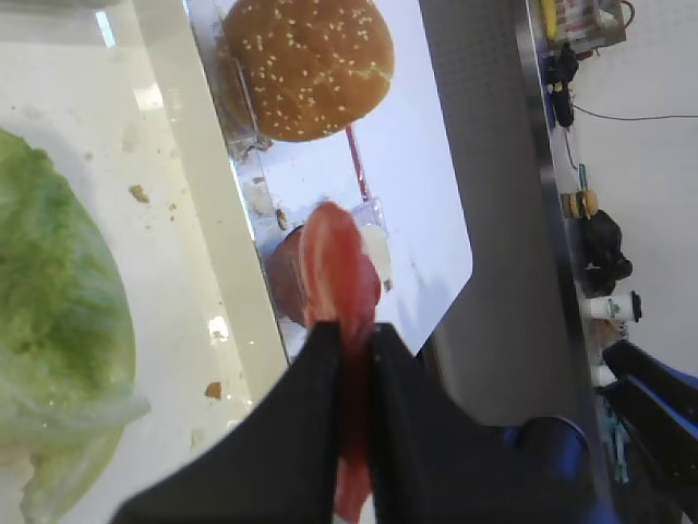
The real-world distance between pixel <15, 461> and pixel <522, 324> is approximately 1441 millimeters.
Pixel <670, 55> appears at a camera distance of 1502 millimeters.
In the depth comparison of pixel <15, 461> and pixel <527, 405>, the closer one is pixel <15, 461>.
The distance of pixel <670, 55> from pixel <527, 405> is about 1070 millimeters.
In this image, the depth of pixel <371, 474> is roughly 104 millimeters.
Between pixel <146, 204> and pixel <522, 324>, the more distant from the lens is pixel <522, 324>.
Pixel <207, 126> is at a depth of 266 millimeters.
